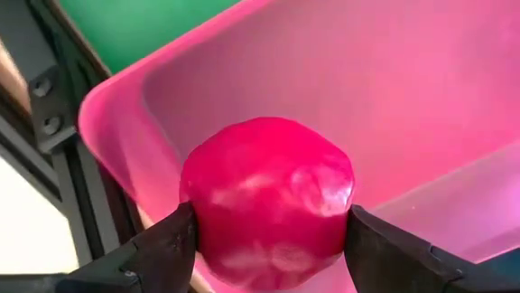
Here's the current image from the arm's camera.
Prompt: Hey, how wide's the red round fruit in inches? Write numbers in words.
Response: Two inches

